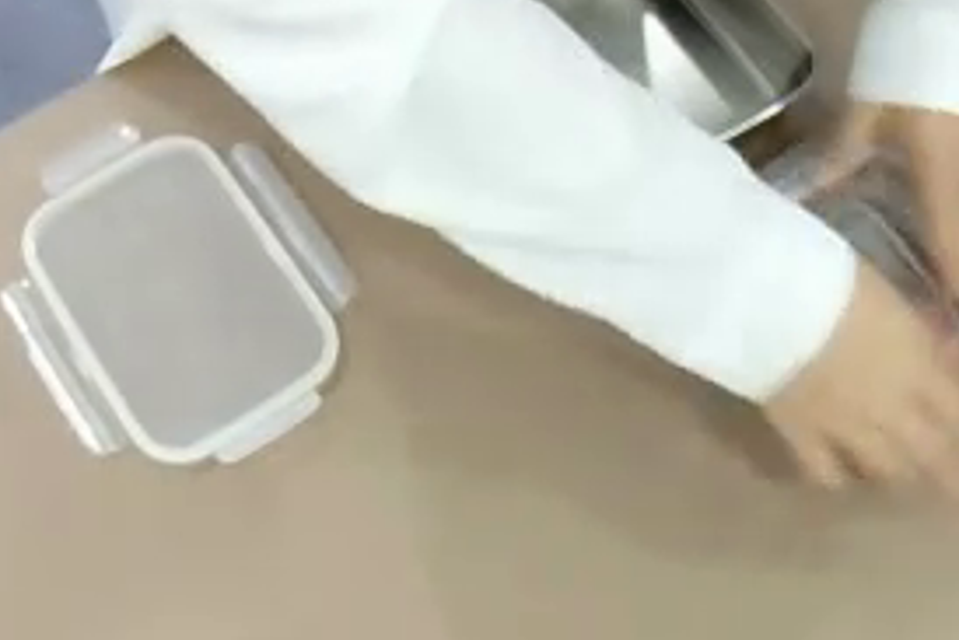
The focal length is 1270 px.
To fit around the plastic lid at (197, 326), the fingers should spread 136 mm.
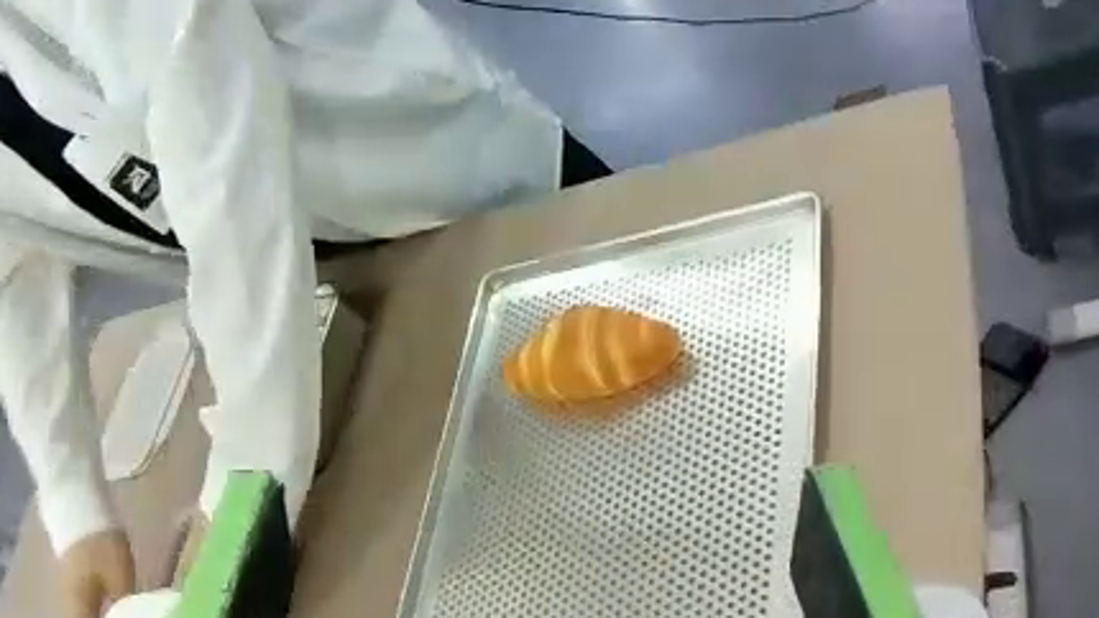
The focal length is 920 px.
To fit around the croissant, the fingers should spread 64 mm.
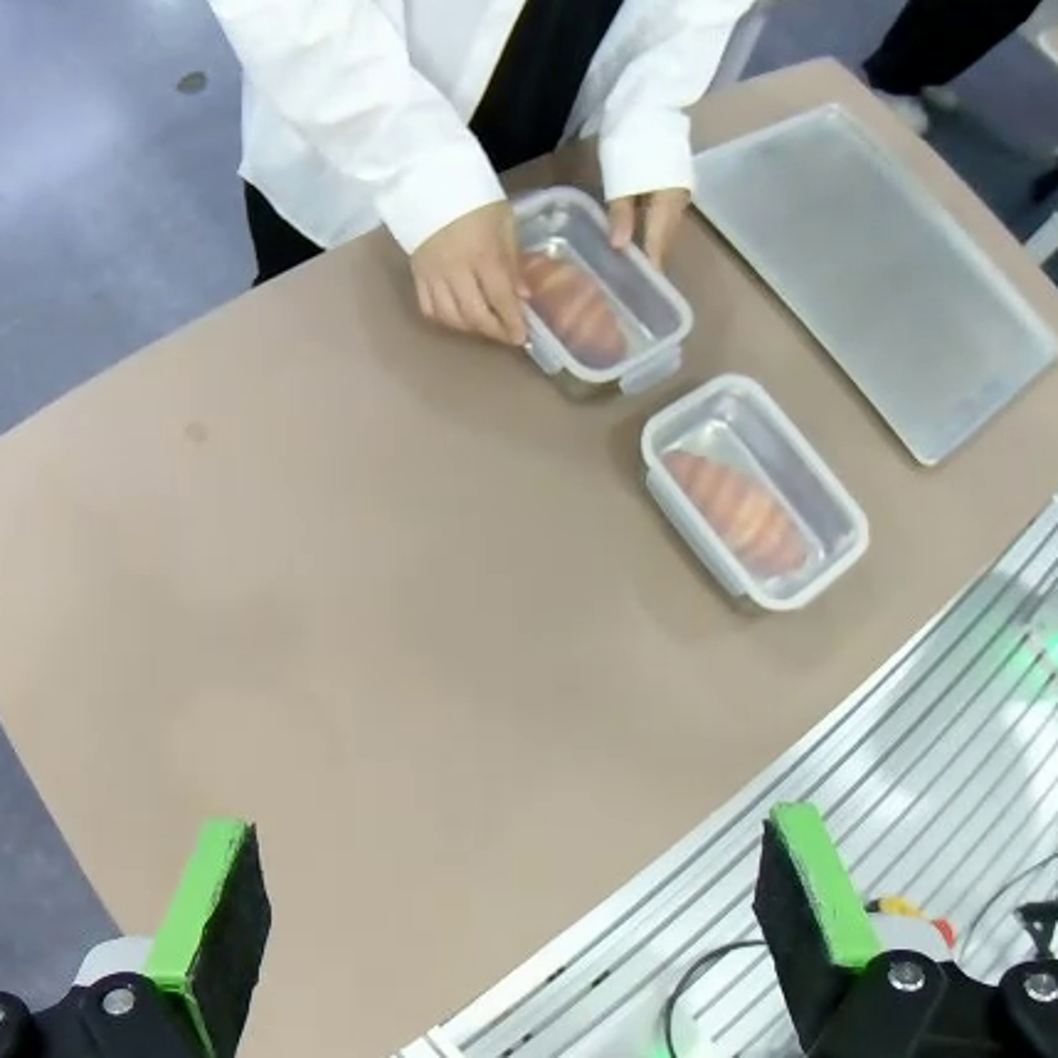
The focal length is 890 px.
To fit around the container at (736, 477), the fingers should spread 196 mm.
